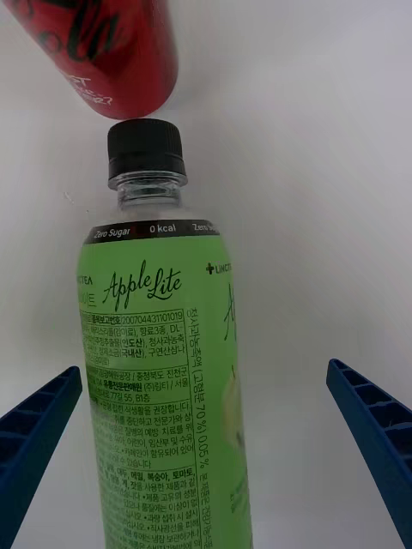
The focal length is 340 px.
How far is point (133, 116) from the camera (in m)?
0.163
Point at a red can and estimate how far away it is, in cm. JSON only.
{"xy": [104, 51], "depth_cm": 11.1}
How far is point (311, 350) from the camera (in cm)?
17.7
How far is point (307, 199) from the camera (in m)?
0.172
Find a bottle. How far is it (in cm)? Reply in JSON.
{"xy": [163, 377], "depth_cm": 11.4}
